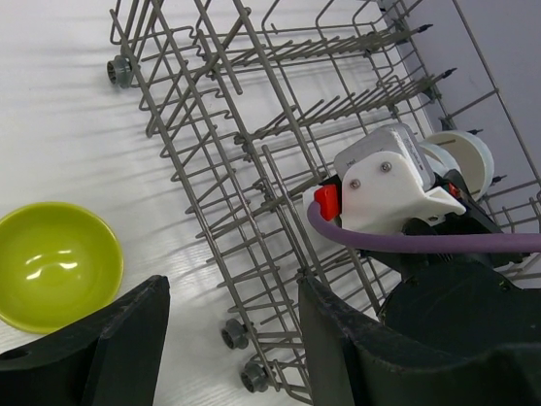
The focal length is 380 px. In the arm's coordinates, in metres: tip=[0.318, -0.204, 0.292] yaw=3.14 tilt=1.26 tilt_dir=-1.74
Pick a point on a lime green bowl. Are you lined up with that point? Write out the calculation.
Lime green bowl: at (49, 267)
Where the gripper would land if lowered straight down: (123, 334)
Offset right in the picture ≈ -0.076 m
Offset up in the picture ≈ 0.056 m
Picture right, in the arm's axes = (cos(yaw), sin(yaw)) = (cos(3.14), sin(3.14)) = (-1.000, 0.002)
Picture up, in the arm's axes = (-sin(yaw), cos(yaw)) = (-0.002, -1.000)
Move = offset right × picture right + offset up × picture up = -0.076 × (-1.000, 0.002) + 0.056 × (-0.002, -1.000) = (0.076, -0.056) m
New position = tip + move = (0.318, -0.204) + (0.076, -0.056) = (0.394, -0.260) m
Distance to move = √(0.076² + (-0.056)²) = 0.094 m
Lined up (within 0.02 m)? 0.094 ≥ 0.02, so no
